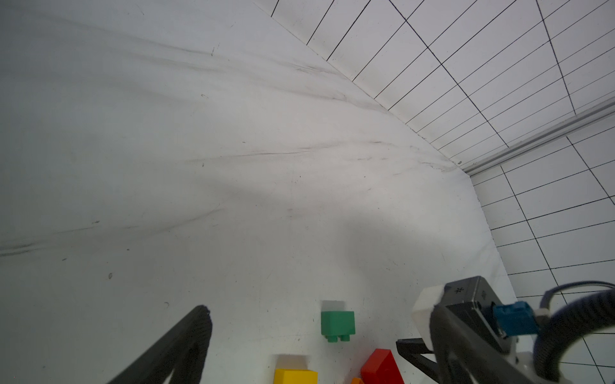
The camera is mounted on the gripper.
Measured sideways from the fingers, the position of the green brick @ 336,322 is 1.7 cm to the right.
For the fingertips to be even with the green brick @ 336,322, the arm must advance 6.9 cm.
